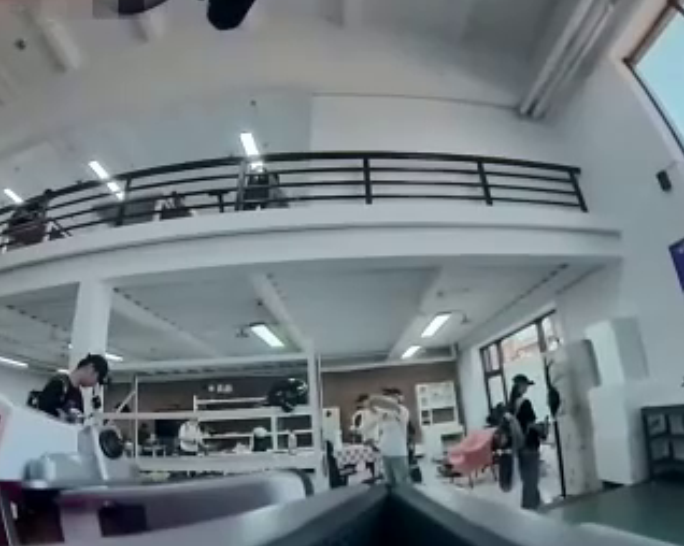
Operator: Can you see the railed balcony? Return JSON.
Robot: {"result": true}
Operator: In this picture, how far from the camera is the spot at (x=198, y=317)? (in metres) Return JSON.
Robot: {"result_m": 4.65}
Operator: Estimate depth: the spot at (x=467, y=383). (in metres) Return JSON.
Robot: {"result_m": 6.00}
